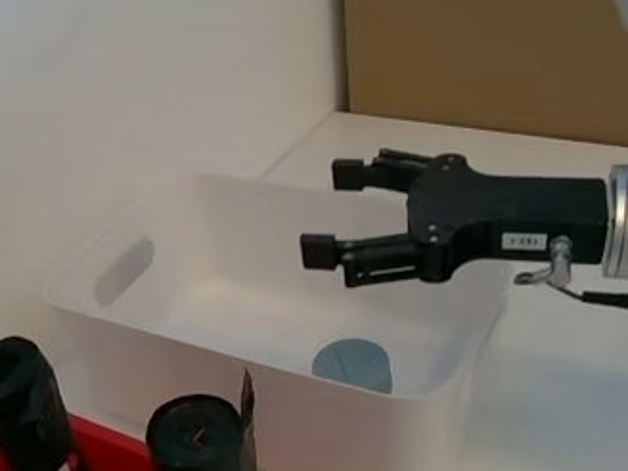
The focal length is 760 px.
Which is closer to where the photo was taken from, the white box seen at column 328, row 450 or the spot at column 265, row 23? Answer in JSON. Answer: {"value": "white box seen at column 328, row 450"}
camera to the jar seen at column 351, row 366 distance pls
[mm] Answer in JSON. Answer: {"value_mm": 475}
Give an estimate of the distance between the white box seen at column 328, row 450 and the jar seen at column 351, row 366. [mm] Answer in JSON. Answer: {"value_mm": 54}
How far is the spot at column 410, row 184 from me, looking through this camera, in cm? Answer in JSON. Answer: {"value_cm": 43.6}
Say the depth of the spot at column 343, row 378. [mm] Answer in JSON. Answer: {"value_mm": 467}
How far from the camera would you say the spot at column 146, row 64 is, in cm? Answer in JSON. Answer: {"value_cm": 66.2}
